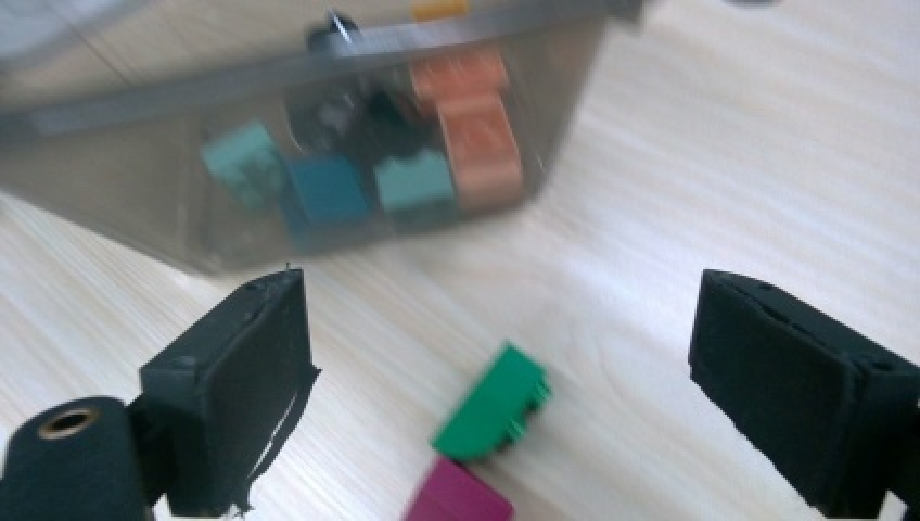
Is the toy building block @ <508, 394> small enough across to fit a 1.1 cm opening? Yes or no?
No
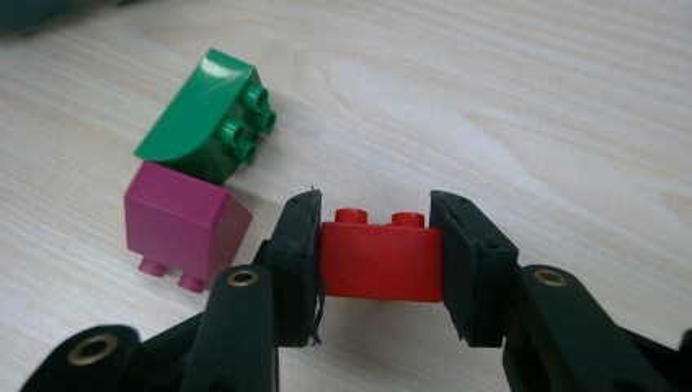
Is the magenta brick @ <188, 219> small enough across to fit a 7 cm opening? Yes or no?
Yes
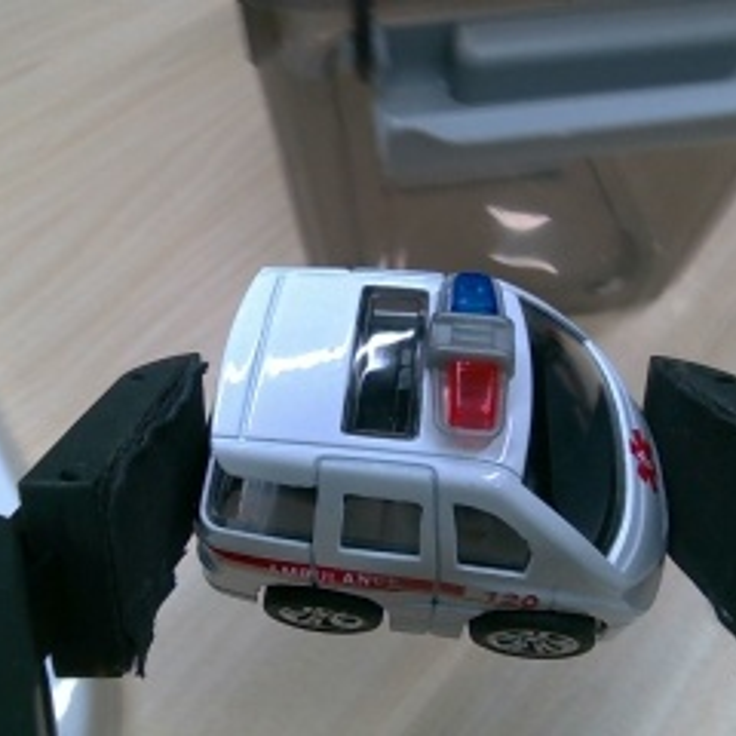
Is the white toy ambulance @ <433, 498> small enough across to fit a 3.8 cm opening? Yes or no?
No
